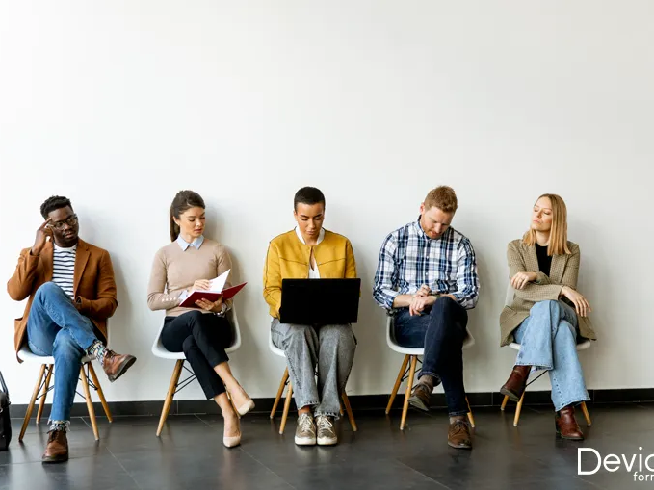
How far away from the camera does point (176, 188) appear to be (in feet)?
15.1

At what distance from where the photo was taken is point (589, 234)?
5071mm

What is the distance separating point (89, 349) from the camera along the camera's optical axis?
384 cm

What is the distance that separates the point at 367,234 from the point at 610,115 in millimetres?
1725

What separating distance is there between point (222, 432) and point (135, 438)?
43cm

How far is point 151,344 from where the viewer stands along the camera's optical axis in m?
4.59

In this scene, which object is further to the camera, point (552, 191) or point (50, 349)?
point (552, 191)

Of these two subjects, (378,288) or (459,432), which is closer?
(459,432)

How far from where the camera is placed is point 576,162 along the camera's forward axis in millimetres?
5051

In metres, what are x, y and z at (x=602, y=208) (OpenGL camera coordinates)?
(1.71, 0.23, -5.08)

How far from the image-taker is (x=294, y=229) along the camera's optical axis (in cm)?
452

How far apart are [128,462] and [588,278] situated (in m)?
3.00

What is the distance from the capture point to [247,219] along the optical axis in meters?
4.67

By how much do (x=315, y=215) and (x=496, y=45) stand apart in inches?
64.3

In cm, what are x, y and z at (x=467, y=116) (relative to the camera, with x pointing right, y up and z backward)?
(84, 77, -492)

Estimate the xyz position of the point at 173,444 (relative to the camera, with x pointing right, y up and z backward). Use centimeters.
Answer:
(-72, -94, -387)

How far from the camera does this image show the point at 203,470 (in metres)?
3.39

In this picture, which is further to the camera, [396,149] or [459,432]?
[396,149]

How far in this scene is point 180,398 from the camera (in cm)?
461

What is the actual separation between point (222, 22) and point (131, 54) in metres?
0.54

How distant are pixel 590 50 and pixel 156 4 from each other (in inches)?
104
